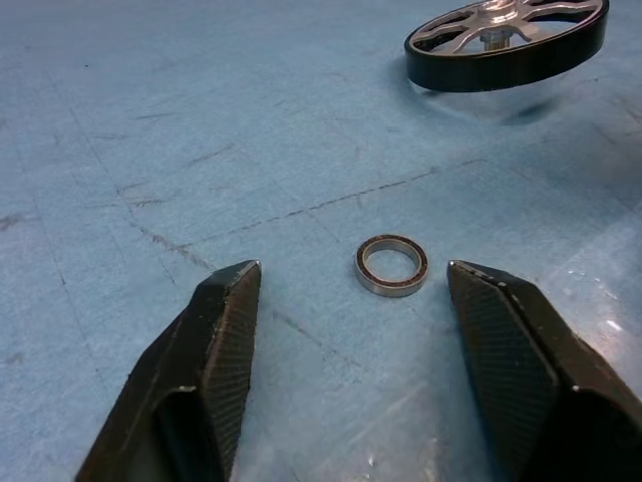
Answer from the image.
Estimate the camera's range to the surface at x=389, y=373.
9.1 centimetres.

How far does the camera sit from the surface at x=265, y=43?
22.9 centimetres.

How far is the surface at x=461, y=76 from where the picture was taken?
16.2 centimetres.

How far off is the surface at x=253, y=215 from whoever took this picture?
12.9 centimetres.

Has the surface at x=439, y=222 got more than 7 centimetres of space between it and the camera?
Yes.

Work out how far the surface at x=546, y=64 is from the camera's viewpoint.
15.0 centimetres.

